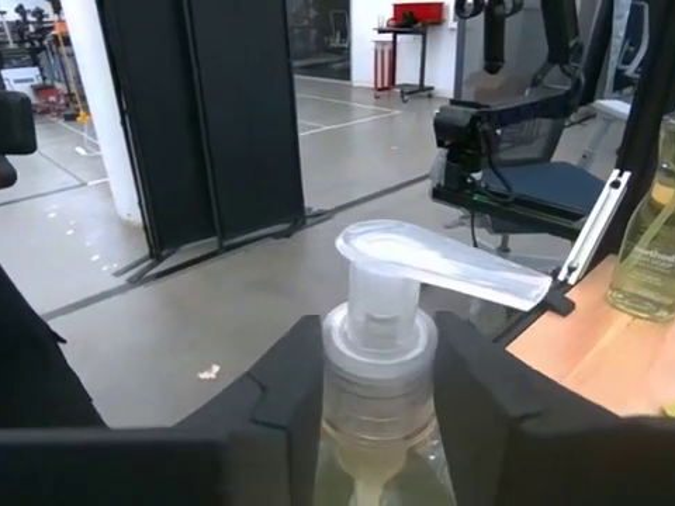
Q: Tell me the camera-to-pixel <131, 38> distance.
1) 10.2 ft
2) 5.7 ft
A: 2)
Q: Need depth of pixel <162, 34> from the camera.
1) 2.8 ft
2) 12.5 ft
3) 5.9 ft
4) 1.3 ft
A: 3)
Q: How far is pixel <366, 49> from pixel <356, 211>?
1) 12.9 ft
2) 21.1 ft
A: 1)
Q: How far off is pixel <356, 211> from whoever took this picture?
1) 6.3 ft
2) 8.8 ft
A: 2)
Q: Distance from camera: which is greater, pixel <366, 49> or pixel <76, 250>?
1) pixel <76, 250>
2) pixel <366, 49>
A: 2)
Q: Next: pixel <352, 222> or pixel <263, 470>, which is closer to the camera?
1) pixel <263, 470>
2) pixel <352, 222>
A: 1)
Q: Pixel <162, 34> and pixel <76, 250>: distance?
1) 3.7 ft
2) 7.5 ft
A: 1)
